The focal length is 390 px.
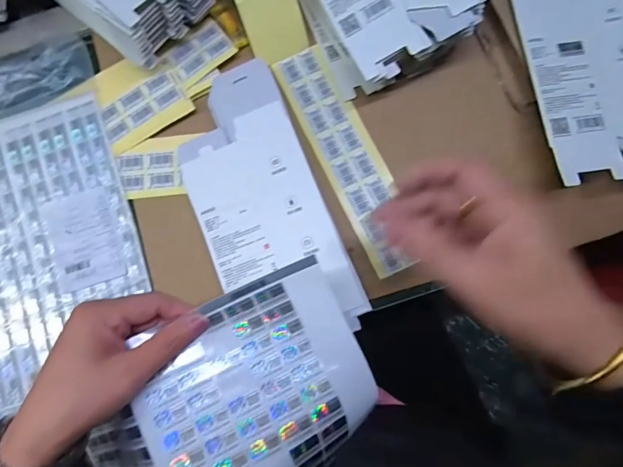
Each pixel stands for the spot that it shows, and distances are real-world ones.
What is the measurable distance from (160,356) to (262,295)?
86 mm

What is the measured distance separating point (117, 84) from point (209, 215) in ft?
0.628

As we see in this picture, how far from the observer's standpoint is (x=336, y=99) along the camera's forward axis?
42.7cm

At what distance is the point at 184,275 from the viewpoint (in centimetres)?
53.3

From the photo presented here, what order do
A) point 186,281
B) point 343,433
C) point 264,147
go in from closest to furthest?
point 343,433, point 264,147, point 186,281

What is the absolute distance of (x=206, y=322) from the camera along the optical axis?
0.948ft

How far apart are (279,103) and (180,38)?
5.45 inches

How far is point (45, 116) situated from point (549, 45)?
0.528 m

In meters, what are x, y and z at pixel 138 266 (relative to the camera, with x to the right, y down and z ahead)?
(-0.182, 0.035, 0.388)

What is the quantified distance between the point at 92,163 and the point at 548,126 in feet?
1.511

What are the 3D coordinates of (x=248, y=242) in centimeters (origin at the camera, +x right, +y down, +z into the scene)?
(-6.2, 0.9, 37.1)

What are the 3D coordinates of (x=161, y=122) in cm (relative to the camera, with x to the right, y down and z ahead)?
(-16.4, -12.1, 40.8)

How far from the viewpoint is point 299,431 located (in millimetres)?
284

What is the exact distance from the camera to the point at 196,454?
0.268 metres

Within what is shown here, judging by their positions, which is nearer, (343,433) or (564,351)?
(564,351)

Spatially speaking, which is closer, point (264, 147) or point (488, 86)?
point (264, 147)

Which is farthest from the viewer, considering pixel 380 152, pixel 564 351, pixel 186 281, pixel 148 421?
pixel 186 281

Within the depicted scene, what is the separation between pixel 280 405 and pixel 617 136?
39.4cm

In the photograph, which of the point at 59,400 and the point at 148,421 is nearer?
the point at 59,400

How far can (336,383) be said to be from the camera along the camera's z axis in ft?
0.978

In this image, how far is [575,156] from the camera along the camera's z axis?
0.387 metres

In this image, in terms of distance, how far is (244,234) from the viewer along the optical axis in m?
0.372

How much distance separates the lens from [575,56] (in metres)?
0.409
